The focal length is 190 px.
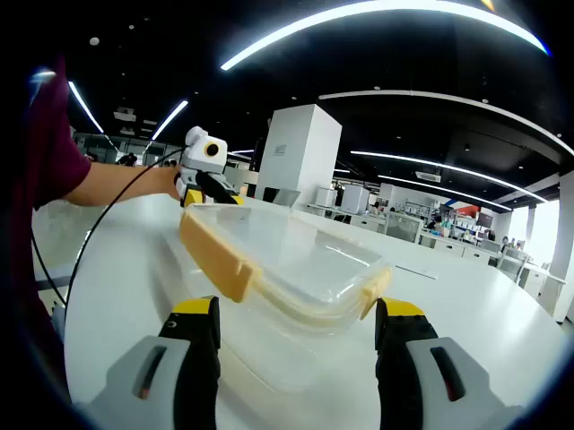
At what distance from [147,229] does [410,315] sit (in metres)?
0.445

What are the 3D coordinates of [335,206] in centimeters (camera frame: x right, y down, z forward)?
(62.5, -19.4, 314.6)

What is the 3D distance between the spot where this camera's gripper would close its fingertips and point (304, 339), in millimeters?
62

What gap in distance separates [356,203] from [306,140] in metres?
1.519

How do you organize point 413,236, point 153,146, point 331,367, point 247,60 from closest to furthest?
1. point 331,367
2. point 413,236
3. point 247,60
4. point 153,146

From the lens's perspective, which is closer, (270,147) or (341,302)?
(341,302)

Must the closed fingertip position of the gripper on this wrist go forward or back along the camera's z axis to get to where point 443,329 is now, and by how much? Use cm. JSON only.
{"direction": "forward", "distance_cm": 3.6}

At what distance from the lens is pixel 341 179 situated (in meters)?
5.995

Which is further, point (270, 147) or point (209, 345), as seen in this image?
point (270, 147)

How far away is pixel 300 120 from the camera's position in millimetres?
3344

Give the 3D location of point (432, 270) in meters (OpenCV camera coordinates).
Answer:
(0.390, 0.155, 0.436)

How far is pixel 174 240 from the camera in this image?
0.995ft

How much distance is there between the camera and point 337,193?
3.195 meters

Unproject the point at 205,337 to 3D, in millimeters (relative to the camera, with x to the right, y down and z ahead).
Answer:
(-41, 52, 63)

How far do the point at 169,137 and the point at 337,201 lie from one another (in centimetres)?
591.7

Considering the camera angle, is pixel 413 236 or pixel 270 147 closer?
pixel 413 236

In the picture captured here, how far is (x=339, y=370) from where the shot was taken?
113mm

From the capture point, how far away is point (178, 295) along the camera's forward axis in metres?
0.161

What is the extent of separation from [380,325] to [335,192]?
3.141 m

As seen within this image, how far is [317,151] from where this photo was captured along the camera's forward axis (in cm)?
347.0

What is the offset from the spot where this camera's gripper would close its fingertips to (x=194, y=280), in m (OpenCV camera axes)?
(-0.141, 0.023, 0.073)

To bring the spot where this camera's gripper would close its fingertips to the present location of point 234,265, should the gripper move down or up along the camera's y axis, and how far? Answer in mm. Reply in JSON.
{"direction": "up", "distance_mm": 29}

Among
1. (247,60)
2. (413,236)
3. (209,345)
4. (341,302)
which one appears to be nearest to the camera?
(209,345)

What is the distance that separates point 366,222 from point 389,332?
2.580 meters

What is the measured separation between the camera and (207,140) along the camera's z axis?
0.280 metres

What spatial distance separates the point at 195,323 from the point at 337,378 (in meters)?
0.113

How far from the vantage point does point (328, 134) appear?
3627 millimetres
